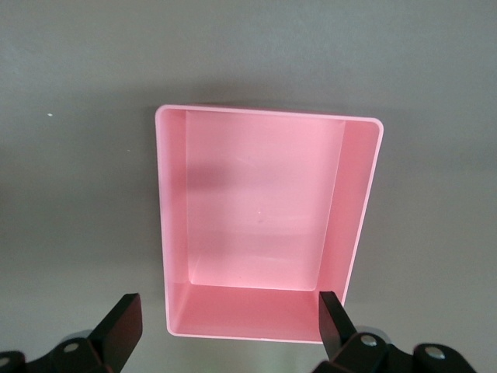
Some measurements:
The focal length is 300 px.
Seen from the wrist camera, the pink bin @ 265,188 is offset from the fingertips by 36 millimeters to the right.
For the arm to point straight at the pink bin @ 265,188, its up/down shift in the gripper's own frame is 26 millimeters up.
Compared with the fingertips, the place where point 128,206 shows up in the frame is higher.
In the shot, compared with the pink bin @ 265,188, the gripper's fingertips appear lower.
